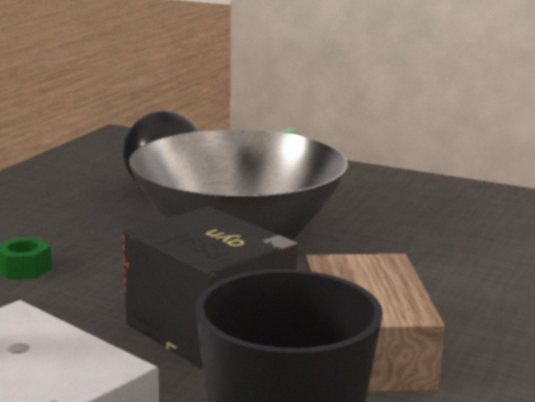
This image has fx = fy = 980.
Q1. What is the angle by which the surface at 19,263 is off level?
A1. 90°

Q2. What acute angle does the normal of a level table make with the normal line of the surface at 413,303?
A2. 0°

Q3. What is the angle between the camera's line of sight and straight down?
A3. 70°

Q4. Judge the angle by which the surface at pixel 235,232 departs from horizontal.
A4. 0°

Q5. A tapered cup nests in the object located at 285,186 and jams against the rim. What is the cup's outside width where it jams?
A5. 6 in

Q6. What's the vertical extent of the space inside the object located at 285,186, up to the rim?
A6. 2 in

